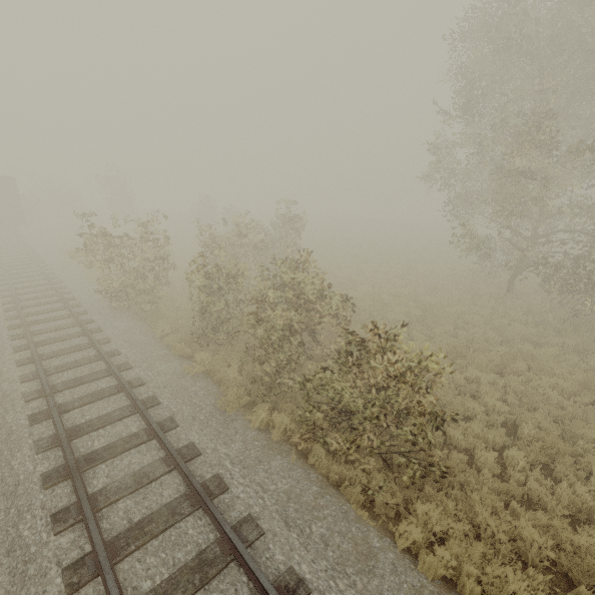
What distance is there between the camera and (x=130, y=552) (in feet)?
15.0

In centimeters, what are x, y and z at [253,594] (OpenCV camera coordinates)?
(-59, 404, 423)

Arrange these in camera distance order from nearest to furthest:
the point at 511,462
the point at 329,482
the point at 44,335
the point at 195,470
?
the point at 195,470
the point at 329,482
the point at 511,462
the point at 44,335

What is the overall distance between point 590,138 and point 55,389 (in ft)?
77.6

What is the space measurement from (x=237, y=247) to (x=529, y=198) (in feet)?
42.5

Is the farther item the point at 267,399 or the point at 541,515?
the point at 267,399

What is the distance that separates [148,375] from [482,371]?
10803 millimetres

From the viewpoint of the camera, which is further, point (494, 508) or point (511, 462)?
point (511, 462)

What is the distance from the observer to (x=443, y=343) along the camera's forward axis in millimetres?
12355

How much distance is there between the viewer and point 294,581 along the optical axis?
4.36 metres

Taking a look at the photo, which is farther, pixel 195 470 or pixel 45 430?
pixel 45 430

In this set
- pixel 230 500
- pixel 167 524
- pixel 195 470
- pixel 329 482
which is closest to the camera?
pixel 167 524

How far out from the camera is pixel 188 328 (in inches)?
483

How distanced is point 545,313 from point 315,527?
15.2m

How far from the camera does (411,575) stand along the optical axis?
473cm

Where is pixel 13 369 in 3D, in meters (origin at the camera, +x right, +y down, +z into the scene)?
(-8.10, 2.05, 8.85)

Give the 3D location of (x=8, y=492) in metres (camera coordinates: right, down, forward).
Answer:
(-5.17, 3.49, 5.48)

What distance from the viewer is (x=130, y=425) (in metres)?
7.05

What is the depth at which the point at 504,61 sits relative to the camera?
1445cm

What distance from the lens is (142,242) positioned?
12776mm

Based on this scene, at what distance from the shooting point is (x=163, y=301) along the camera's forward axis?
1506cm

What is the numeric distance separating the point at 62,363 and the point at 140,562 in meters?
6.96
